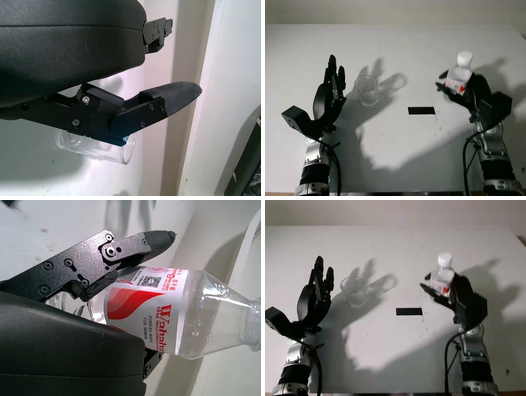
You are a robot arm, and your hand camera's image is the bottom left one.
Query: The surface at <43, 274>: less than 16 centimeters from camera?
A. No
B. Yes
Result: B
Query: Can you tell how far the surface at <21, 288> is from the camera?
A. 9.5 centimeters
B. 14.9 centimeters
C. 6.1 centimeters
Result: C
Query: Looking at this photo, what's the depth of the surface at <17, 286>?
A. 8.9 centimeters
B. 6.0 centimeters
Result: B
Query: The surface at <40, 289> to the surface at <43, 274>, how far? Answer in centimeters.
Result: 0.8 centimeters
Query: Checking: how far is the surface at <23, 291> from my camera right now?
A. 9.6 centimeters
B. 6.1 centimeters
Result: B
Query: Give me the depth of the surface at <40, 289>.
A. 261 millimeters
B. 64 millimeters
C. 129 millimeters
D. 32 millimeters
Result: B
